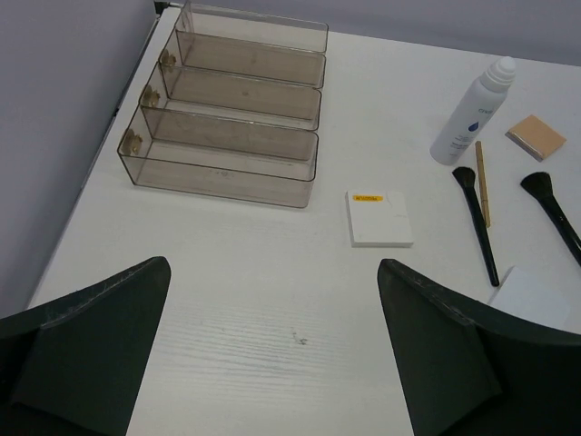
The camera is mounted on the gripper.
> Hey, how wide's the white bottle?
4.1 cm.
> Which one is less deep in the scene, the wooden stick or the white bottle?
The white bottle.
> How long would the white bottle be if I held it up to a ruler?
15.4 cm.
